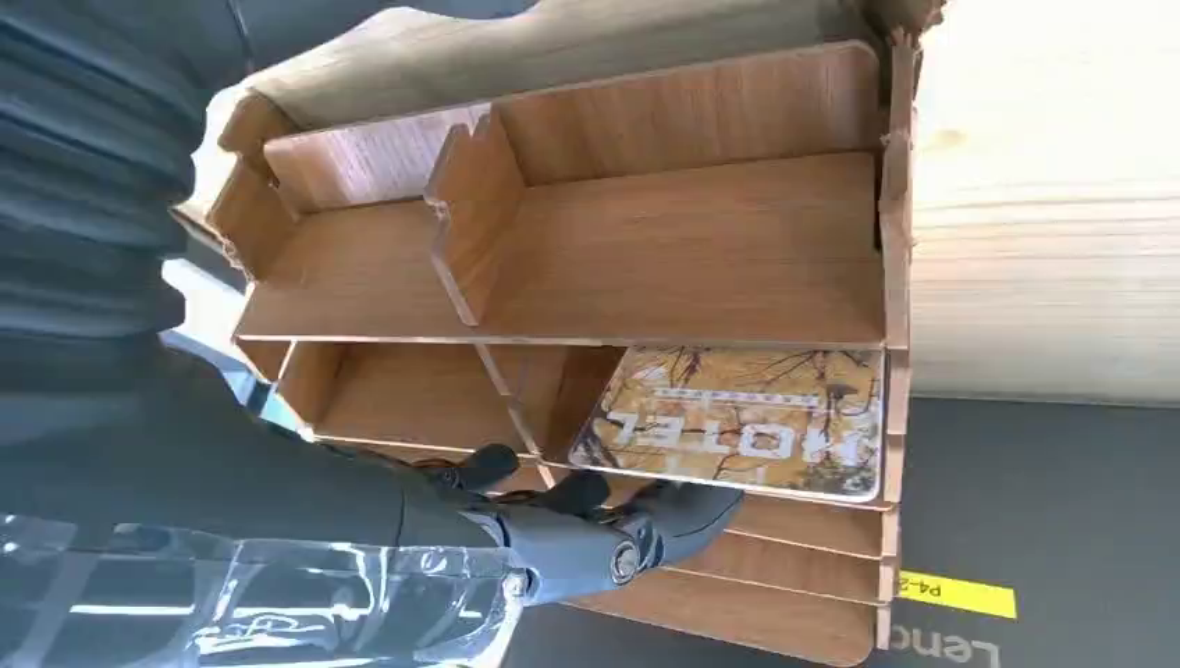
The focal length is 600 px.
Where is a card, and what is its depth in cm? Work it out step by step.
Position in the image: (738, 419)
Endpoints: (591, 417), (881, 426)
Apparent size = sqrt((881 - 591)**2 + (426 - 417)**2) = 290 px
Real size ~ 5.2 cm
Depth = focal length * real size / apparent size = 600 * 5.2 / 290 = 10.8 cm
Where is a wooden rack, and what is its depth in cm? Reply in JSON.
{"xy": [670, 251], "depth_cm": 14.2}
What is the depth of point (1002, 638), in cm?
22.2
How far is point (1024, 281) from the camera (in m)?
0.210
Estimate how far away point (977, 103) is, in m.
0.150
